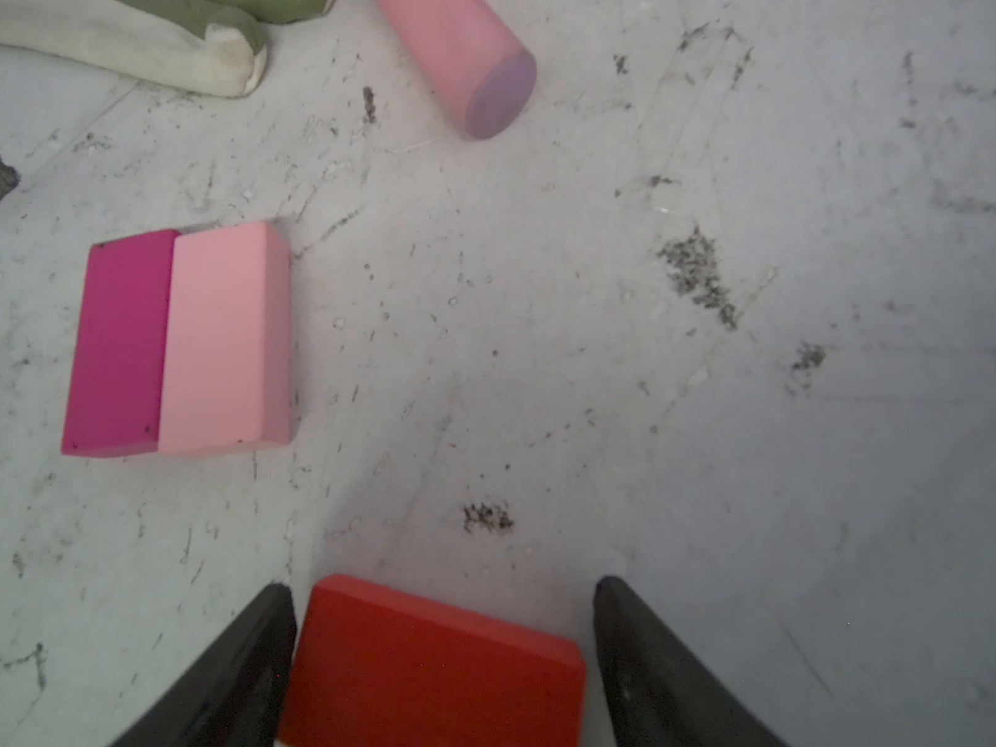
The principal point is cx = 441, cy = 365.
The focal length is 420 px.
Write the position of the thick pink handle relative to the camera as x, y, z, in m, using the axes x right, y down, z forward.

(0.010, -0.075, 0.114)

